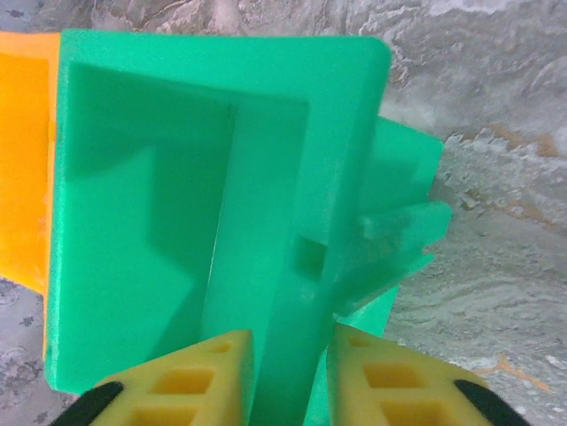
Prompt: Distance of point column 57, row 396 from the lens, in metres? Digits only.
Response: 0.417

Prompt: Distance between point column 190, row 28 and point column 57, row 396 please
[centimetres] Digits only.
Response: 45.4

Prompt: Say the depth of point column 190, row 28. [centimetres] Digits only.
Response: 19.7

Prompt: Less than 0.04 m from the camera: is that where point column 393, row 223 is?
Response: no

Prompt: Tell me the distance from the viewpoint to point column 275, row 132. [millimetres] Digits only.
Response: 158

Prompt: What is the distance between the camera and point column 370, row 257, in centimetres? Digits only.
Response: 8.1

